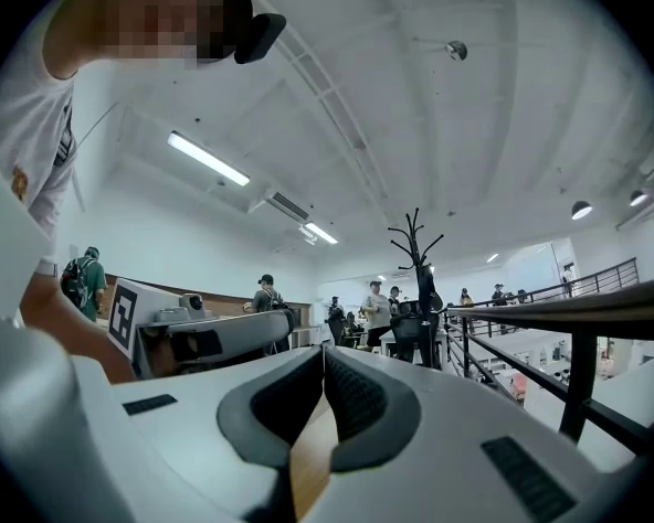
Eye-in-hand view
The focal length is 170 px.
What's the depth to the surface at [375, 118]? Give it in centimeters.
The surface at [375, 118] sits about 128.7 cm away.
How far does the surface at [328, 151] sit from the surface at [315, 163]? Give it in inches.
They're about 9.4 in apart.
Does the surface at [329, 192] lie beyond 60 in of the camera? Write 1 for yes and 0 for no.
1
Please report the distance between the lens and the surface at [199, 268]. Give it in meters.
It's 2.290 m away.
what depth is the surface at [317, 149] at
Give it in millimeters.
The depth is 1702 mm.
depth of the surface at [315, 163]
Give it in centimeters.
The camera is 189.5 cm from the surface at [315, 163].
